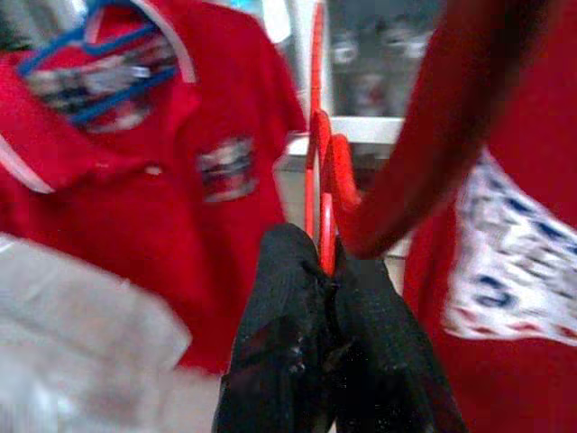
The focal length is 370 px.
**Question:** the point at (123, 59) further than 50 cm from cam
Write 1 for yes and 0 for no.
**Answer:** 0

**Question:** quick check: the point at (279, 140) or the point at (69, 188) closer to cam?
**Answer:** the point at (69, 188)

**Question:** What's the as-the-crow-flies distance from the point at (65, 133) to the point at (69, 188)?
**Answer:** 5 cm

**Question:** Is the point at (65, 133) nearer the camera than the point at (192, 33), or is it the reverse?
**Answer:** the point at (65, 133)

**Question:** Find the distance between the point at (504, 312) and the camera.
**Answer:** 33 cm

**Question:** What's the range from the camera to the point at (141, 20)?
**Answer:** 34 cm

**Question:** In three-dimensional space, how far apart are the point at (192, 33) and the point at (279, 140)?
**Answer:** 19 cm

